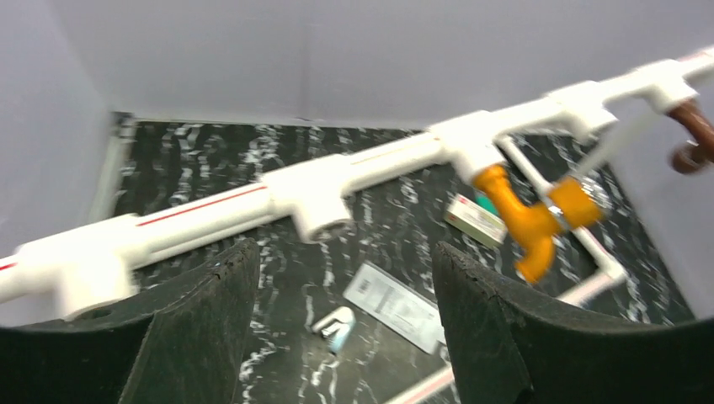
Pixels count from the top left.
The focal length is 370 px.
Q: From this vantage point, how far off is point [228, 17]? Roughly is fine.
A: 24 inches.
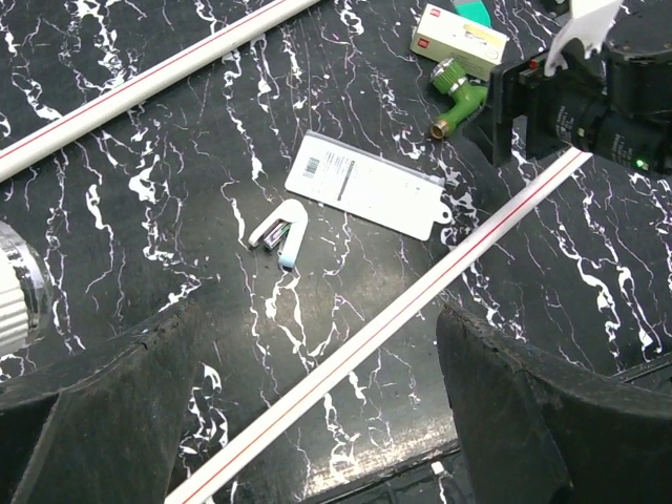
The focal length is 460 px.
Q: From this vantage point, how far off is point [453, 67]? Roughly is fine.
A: 22 inches.
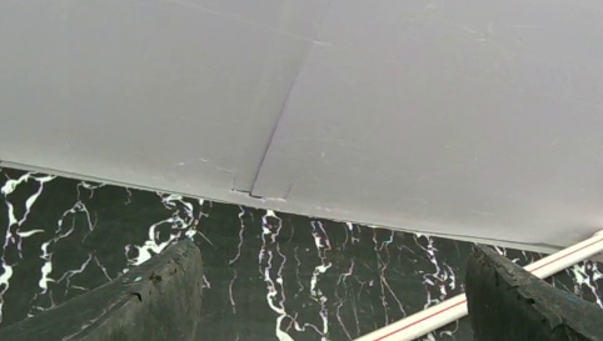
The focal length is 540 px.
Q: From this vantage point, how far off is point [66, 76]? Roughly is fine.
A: 21 inches.
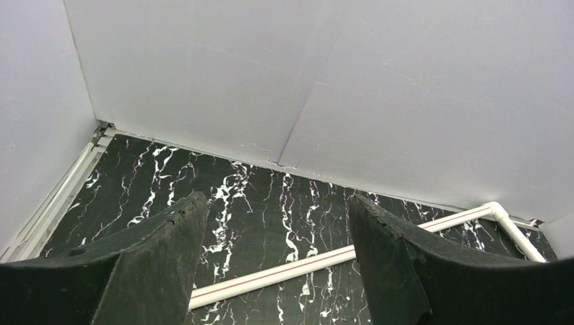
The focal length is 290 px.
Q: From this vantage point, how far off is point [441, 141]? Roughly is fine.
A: 24 inches.
